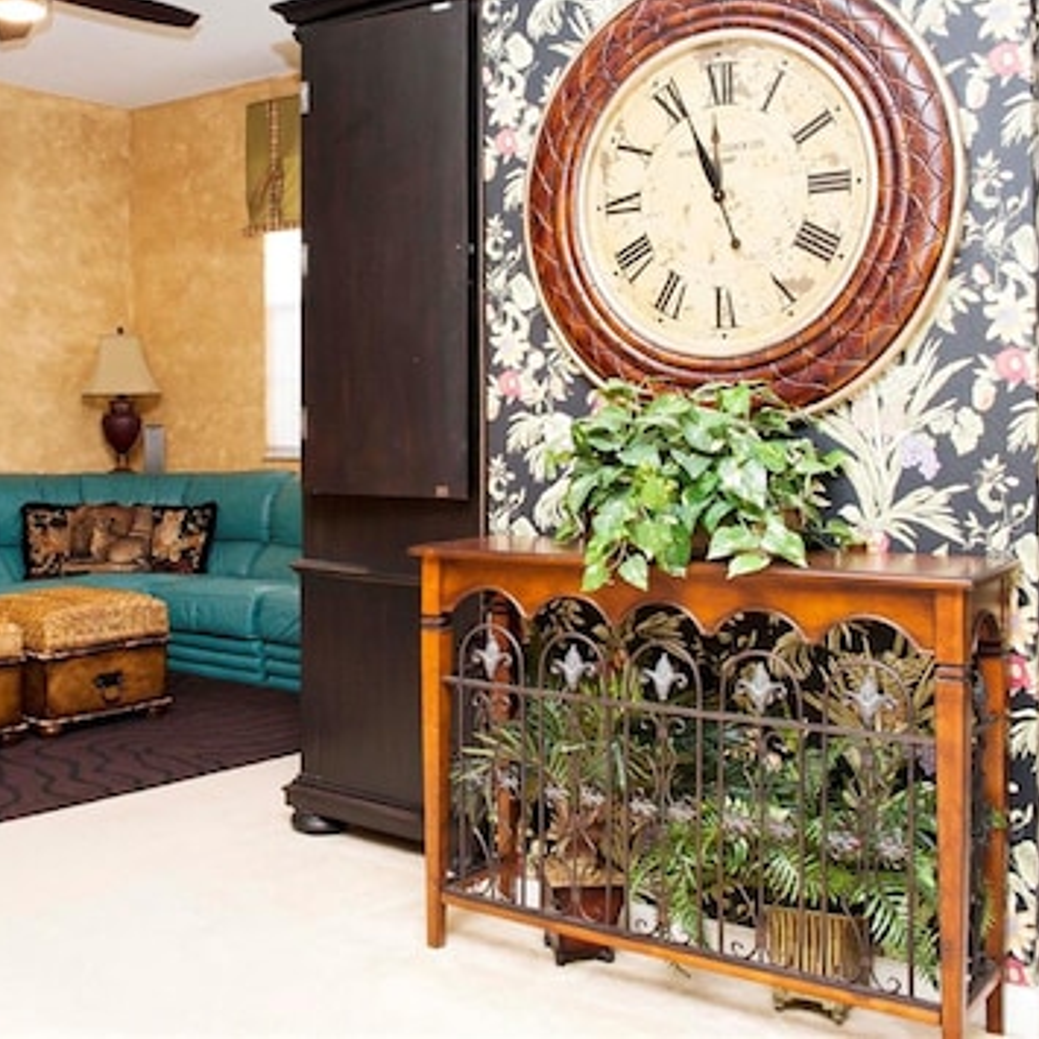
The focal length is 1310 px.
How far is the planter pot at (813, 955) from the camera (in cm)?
239.8
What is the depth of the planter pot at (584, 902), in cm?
269.9
